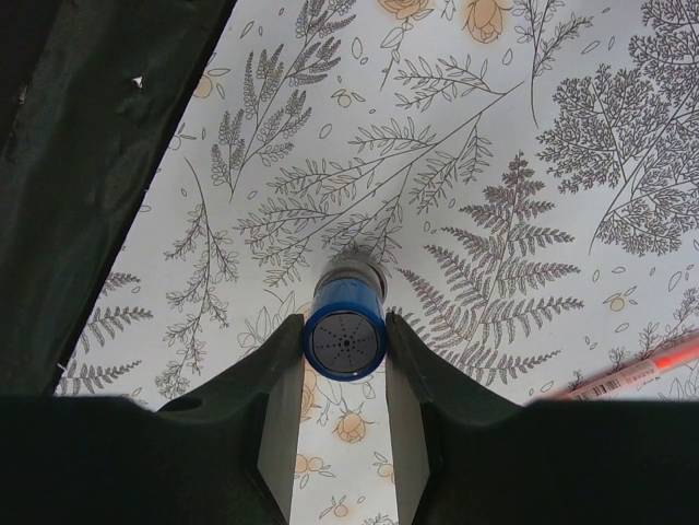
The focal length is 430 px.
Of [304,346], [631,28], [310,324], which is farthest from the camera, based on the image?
[631,28]

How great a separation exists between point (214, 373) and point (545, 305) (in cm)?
18.3

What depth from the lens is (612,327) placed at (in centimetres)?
23.3

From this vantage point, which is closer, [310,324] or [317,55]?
[310,324]

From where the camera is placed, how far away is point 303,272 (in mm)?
222

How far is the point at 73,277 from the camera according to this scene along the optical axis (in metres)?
0.22

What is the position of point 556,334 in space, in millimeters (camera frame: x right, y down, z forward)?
(113, 37, 234)

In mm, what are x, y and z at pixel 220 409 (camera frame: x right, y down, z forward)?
(-21, 23, 68)

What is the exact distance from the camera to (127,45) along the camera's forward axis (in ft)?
0.64

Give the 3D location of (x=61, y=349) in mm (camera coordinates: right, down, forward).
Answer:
(-156, 44, 230)

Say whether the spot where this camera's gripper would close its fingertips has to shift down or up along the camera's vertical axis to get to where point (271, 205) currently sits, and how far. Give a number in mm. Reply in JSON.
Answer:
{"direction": "up", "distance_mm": 50}

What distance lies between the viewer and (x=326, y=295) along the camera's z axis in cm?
14.5

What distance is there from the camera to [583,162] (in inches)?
8.33

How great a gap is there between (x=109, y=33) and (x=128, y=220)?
0.281 ft

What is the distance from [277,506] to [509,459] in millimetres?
57

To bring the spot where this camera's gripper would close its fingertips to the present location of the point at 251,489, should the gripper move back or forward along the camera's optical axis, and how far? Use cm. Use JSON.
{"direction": "back", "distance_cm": 8.6}

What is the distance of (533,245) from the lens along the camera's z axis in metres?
0.22

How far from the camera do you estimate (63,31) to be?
19.2cm

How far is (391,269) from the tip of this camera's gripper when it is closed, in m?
0.08

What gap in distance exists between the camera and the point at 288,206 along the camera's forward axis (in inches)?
8.42

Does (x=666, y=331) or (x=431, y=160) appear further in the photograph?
(x=666, y=331)

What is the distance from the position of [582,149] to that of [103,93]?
23.2 centimetres

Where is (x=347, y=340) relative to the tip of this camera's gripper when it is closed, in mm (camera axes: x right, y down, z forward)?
(1, 4, -15)

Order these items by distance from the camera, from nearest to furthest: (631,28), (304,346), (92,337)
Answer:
(304,346) → (631,28) → (92,337)

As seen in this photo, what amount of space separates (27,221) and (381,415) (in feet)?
0.69

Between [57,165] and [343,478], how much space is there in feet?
0.75

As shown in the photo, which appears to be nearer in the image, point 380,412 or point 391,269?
point 391,269
